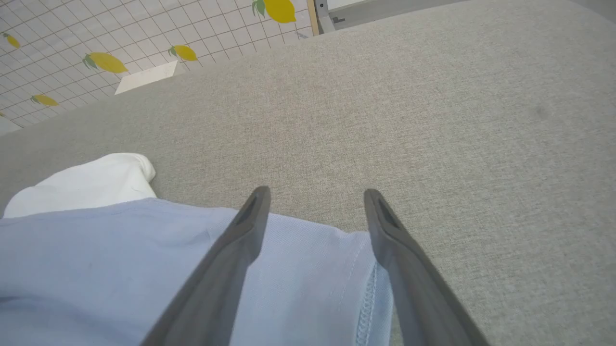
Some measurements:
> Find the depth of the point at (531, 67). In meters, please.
0.20 meters
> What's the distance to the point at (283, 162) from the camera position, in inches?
8 inches
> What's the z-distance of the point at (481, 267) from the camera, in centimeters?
13 centimeters
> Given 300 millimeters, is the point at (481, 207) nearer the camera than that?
yes
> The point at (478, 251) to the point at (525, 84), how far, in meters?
0.15 meters
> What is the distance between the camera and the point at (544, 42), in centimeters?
21 centimeters
